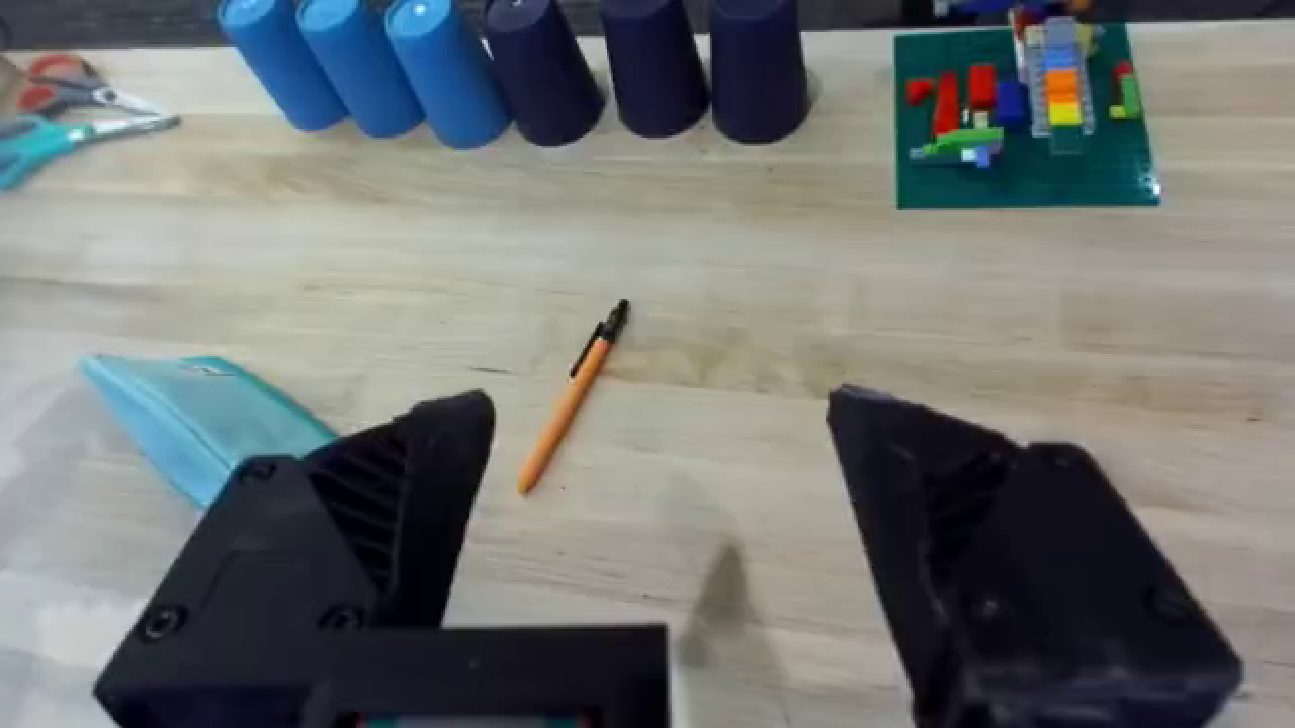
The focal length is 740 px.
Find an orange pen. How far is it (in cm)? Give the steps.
Position in the image: (610, 326)
Opposite edges: (520, 490), (623, 300)
Size in the image = √((623 - 520)² + (490 - 300)²) = 216 px
Actual size ≈ 14.3 cm
Distance = focal length × actual size / size in the image = 740 × 14.3 / 216 = 49.0 cm
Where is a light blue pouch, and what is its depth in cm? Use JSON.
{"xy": [205, 415], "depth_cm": 43.0}
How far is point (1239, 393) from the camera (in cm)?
41.3
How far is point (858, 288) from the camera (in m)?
0.48
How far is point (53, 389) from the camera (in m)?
0.58
